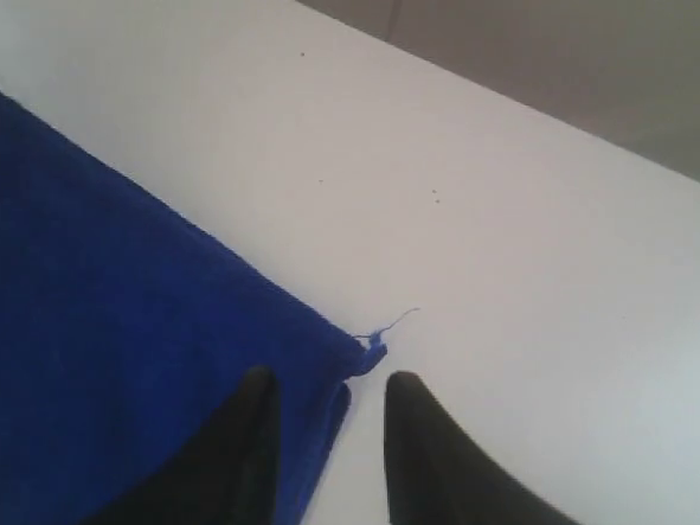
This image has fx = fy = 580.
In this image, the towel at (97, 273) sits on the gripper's left.
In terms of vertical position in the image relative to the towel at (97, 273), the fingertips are further down.
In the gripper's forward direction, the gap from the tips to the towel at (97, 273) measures 15.2 cm.
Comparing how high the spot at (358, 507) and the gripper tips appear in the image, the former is lower.
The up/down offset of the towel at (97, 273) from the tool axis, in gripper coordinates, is 3.0 cm down.
